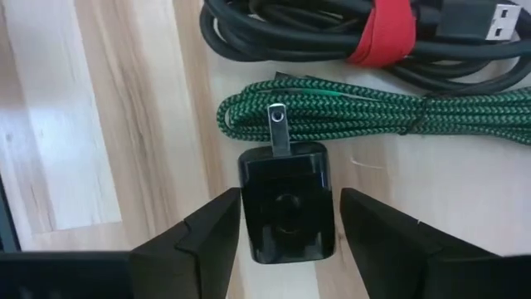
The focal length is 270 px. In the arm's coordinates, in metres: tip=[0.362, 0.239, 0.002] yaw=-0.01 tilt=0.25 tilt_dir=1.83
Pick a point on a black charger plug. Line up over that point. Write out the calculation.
Black charger plug: pixel (286, 199)
Spot straight below the gripper: (292, 197)
Error right in the image ≈ -0.002 m
Error up in the image ≈ 0.003 m
Image right, in the arm's axes = (cos(yaw), sin(yaw)) = (cos(-0.01), sin(-0.01)) = (1.000, -0.010)
Image up, in the arm's axes = (-sin(yaw), cos(yaw)) = (0.010, 1.000)
Move = error right × image right + error up × image up = -0.002 × (1.000, -0.010) + 0.003 × (0.010, 1.000) = (-0.002, 0.003) m
New position = tip + move = (0.362, 0.239) + (-0.002, 0.003) = (0.360, 0.242) m
Distance to move = √((-0.002)² + 0.003²) = 0.004 m
Lined up before the move (within 0.02 m)? 0.004 < 0.02, so yes
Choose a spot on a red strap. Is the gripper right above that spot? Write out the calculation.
Red strap: pixel (382, 26)
Spot straight below the gripper: (292, 197)
Error right in the image ≈ 0.027 m
Error up in the image ≈ 0.061 m
Image right, in the arm's axes = (cos(yaw), sin(yaw)) = (cos(-0.01), sin(-0.01)) = (1.000, -0.010)
Image up, in the arm's axes = (-sin(yaw), cos(yaw)) = (0.010, 1.000)
Move = error right × image right + error up × image up = 0.027 × (1.000, -0.010) + 0.061 × (0.010, 1.000) = (0.028, 0.061) m
New position = tip + move = (0.362, 0.239) + (0.028, 0.061) = (0.390, 0.300) m
Distance to move = √(0.028² + 0.061²) = 0.067 m
Lined up (within 0.02 m)? 0.067 ≥ 0.02, so no
